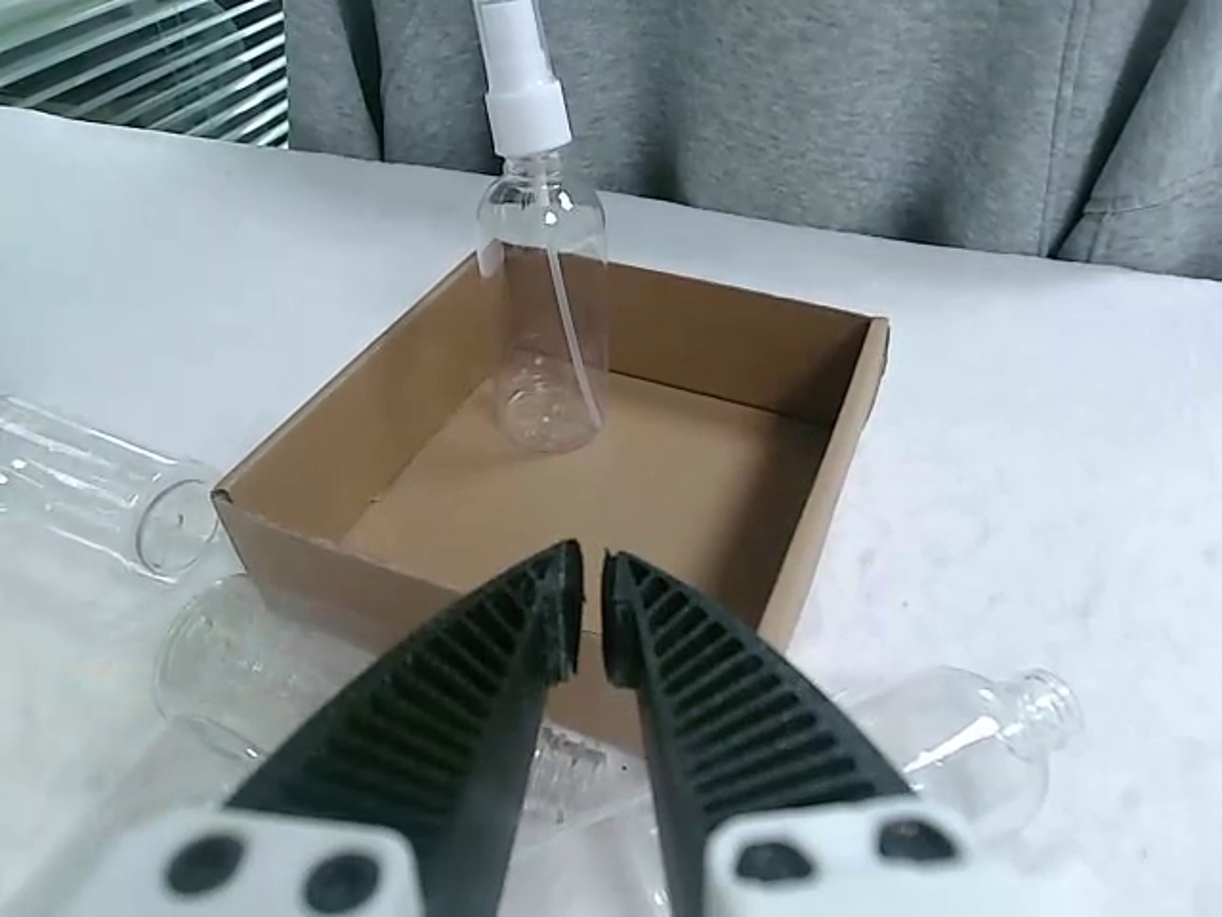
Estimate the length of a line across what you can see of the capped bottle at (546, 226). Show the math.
True size: about 3.9 cm
Edges: (479, 227), (603, 226)
Size in pixels = sqrt((603 - 479)^2 + (227 - 226)^2) = 124 px
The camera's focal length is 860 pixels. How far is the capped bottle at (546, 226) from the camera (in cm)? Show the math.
Depth = focal length * true size / size in pixels = 860 * 3.9 / 124 = 27.0 cm
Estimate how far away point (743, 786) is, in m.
0.086
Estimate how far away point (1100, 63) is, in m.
0.344
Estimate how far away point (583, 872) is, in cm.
20.2
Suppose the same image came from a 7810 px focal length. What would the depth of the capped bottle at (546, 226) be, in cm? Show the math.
Depth = focal length * true size / size in pixels = 7810 * 3.9 / 124 = 245.6 cm
